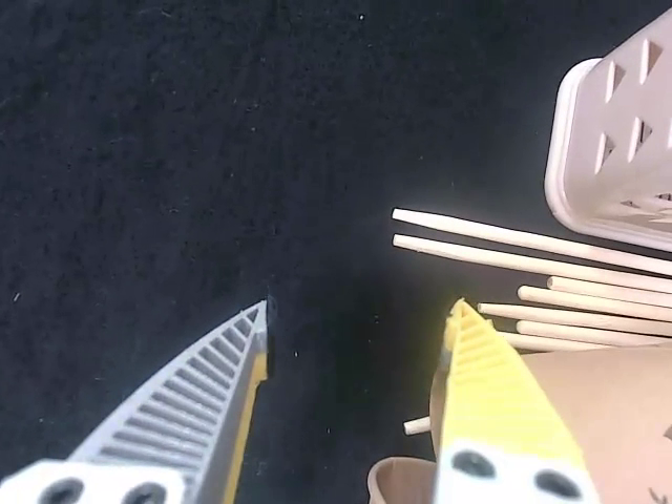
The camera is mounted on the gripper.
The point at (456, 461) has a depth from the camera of 3.1 in.
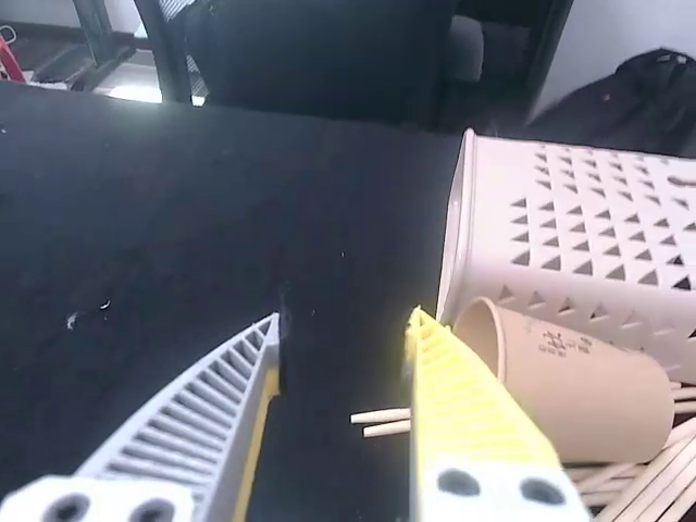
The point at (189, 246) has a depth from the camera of 14.8 in.
